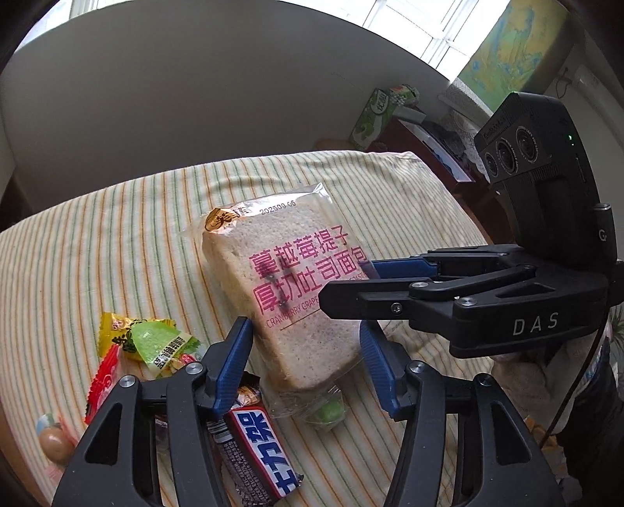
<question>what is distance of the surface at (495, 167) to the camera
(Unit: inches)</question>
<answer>Looks like 4.6 in.</answer>
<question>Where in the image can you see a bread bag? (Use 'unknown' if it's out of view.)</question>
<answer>(288, 289)</answer>
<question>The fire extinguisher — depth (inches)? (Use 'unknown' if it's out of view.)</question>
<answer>unknown</answer>
